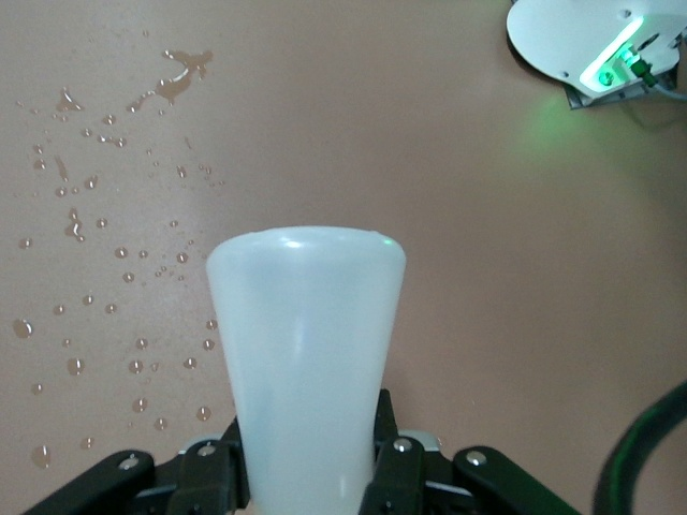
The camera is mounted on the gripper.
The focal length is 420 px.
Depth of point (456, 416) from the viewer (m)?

Somewhere near 0.340 metres.

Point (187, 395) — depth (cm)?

It's roughly 31.9 centimetres from the lens.

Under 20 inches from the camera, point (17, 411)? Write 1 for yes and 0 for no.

1

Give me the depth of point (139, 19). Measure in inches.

Estimated at 17.4 inches.

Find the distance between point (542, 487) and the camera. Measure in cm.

Estimated at 9.7 centimetres.

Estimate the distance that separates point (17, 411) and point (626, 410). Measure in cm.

48.9 centimetres or so.

